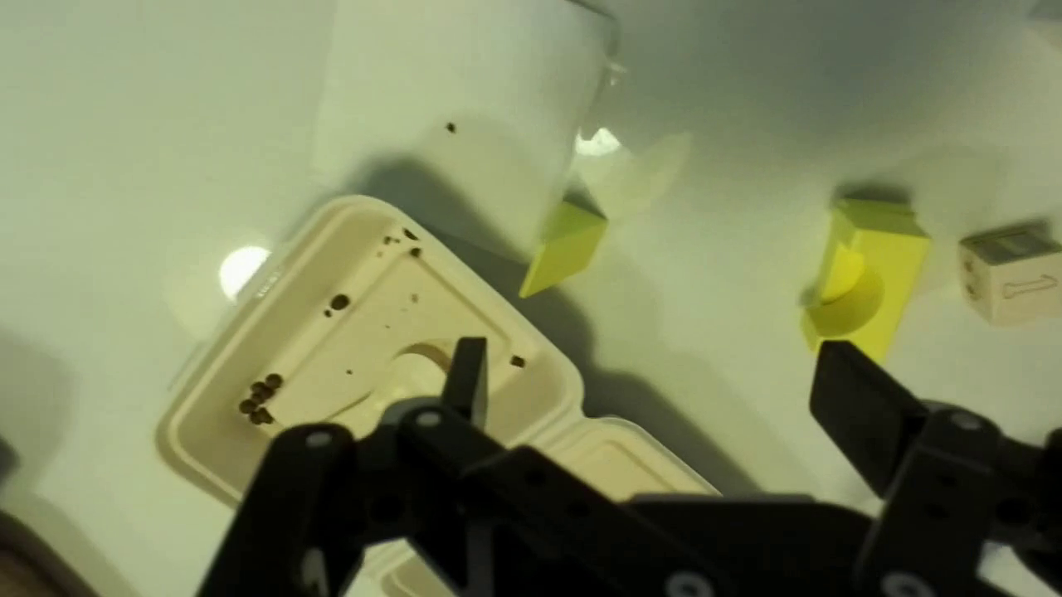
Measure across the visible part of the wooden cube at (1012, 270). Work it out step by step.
True size: about 4.6 cm
Edges: (1002, 227), (1025, 323)
Size in pixels = sqrt((1025 - 1002)^2 + (323 - 227)^2) = 99 px
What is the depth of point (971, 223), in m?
0.278
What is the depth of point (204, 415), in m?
0.379
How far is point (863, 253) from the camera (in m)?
0.249
